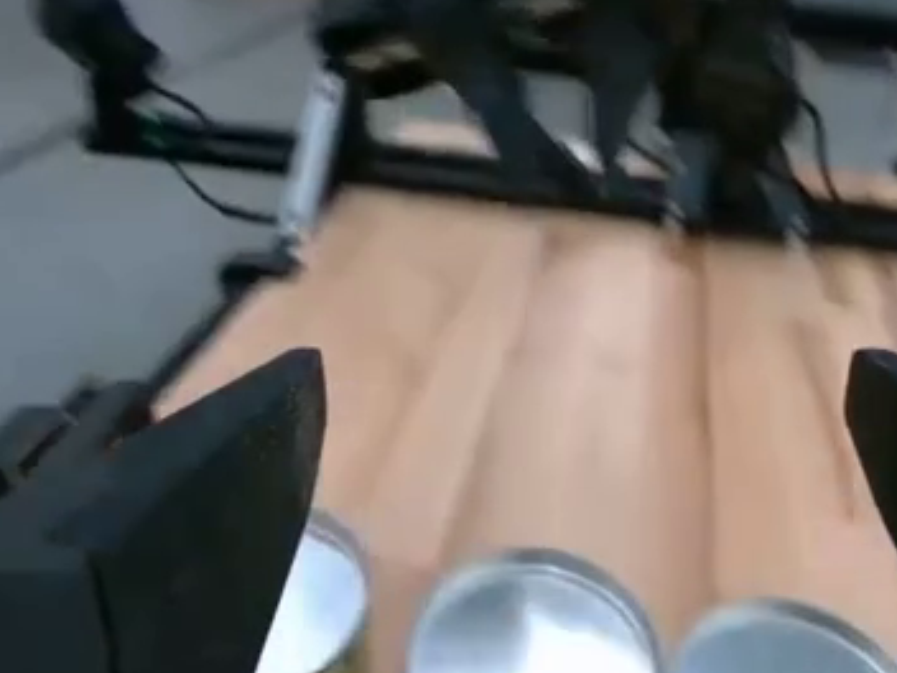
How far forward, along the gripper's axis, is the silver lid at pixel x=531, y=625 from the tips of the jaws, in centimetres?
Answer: 7.5 cm
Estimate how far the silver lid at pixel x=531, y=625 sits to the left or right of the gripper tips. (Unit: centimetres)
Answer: Left: 0.8 cm
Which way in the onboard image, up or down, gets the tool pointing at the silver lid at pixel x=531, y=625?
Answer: Down
